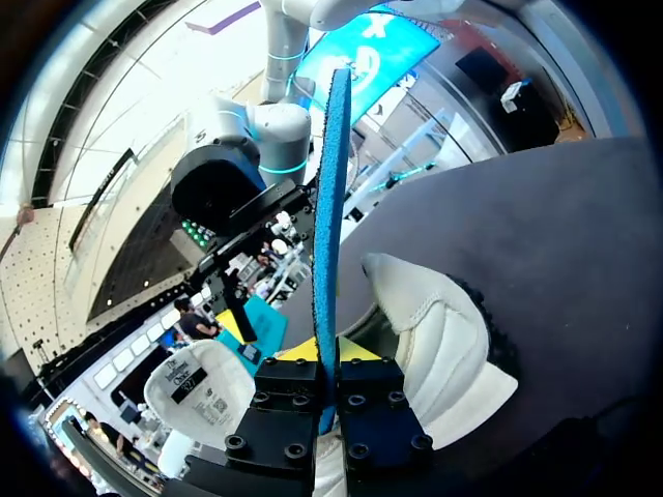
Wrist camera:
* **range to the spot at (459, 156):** 156.9 centimetres
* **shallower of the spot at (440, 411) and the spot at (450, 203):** The spot at (440, 411)
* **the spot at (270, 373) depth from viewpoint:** 6.6 centimetres
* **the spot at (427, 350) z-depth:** 8.1 centimetres
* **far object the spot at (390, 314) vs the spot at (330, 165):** The spot at (390, 314)
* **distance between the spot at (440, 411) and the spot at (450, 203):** 36.2 centimetres
